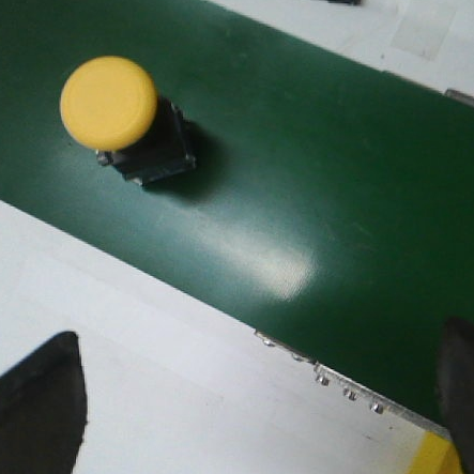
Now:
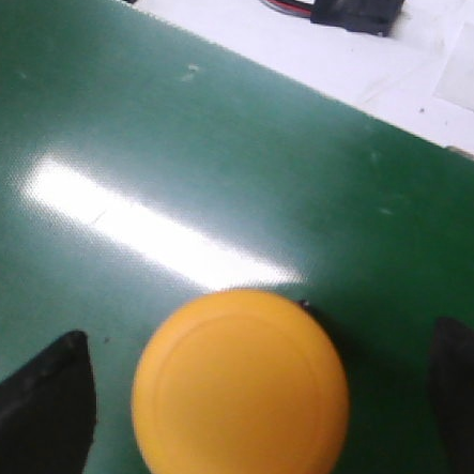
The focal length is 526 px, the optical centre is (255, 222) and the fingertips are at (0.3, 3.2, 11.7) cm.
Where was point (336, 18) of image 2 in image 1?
out of view
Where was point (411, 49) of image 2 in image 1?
[374, 13]
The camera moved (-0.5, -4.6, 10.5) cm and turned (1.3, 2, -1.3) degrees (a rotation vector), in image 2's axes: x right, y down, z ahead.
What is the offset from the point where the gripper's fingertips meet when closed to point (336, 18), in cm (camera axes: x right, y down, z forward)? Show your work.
Match in image 1: out of view, so can't triangulate
Depth ≈ 25.1 cm
Right of the camera = (x - centre x) * depth / focal length = (336 - 255) * 25.1 / 526 = 3.9 cm
Down from the camera = (y - centre y) * depth / focal length = (18 - 222) * 25.1 / 526 = -9.7 cm
From the fingertips = (right, down, depth) - fingertips = (3.9, -9.7, 25.1) - (0.3, 3.2, 11.7) = (3.6, -12.9, 13.4) cm
Would the fingertips close on that exact spot? no
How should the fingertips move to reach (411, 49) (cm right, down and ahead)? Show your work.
Match in image 1: (374, 13)
Lens distortion: small
Corrected for the turn = (374, 13) rotated by (-1.3, -2, 1.3) degrees = (358, 31)
Parallax in x = 358 - 411 = -53 px
Pixels from centre = 358 - 255 = 103 px
Depth = (focal length * move right - pixels from centre * move ahead) / parallax = (526 * (-0.5) - 103 * 10.5) / (-53) = (-263 - 1081.5) / (-53) = -1344.5 / (-53) = 25.4 cm
Right of the camera ≈ 7.4 cm
Down from the camera ≈ -8.2 cm
From the fingertips = (right, down, depth) - fingertips = (7.4, -8.2, 25.4) - (0.3, 3.2, 11.7) = (7.1, -11.4, 13.7) cm
Would the fingertips close on that exact spot? no
